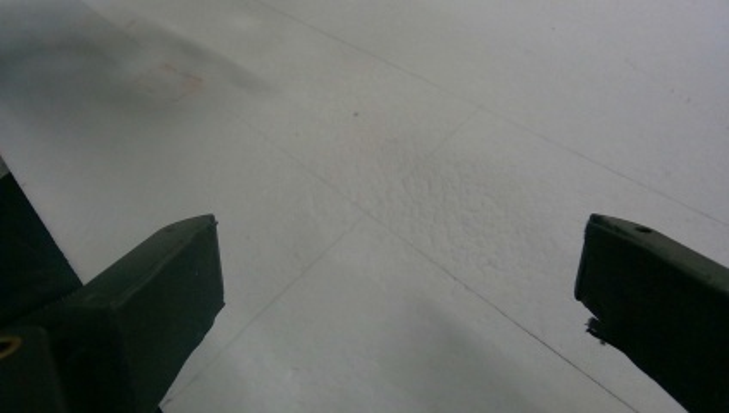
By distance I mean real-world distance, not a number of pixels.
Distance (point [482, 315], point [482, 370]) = 2.0 cm
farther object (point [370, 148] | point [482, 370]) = point [370, 148]
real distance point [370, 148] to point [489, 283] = 9.0 cm
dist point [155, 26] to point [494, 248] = 29.7 cm
